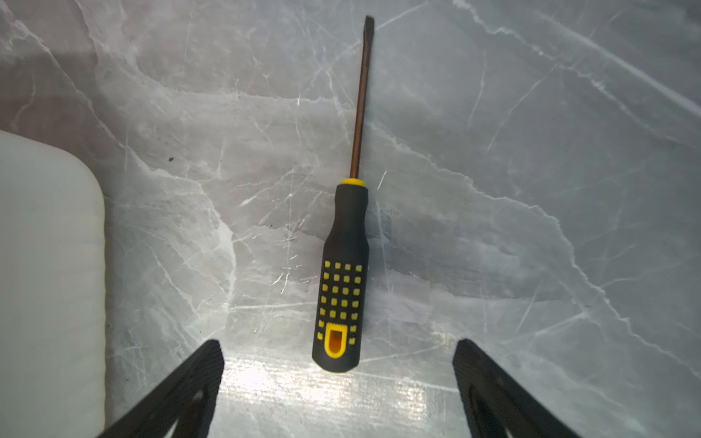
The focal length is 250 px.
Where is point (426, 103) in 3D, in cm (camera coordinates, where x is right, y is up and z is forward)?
(4.9, 6.2, 14.9)

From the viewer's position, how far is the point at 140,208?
16.5 centimetres

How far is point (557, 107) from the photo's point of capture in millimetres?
141

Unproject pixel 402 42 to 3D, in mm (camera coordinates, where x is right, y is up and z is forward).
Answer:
(36, 99, 152)

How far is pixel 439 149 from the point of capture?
147 millimetres

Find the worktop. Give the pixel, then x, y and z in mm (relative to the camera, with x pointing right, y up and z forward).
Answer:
(531, 190), at (107, 12, 141)

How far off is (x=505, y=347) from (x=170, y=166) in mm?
232

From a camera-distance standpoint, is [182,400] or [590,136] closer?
[182,400]

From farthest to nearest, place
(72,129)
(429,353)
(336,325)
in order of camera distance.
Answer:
(72,129) > (429,353) > (336,325)

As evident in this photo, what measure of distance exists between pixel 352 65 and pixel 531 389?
0.21 m

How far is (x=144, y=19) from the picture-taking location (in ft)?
0.57

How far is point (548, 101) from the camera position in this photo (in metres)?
0.14

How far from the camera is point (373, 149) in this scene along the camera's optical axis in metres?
0.15

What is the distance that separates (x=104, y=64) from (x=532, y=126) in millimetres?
286

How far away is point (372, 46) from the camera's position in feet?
0.51

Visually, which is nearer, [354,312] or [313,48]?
[354,312]

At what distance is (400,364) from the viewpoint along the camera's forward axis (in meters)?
0.15

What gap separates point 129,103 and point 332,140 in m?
0.14
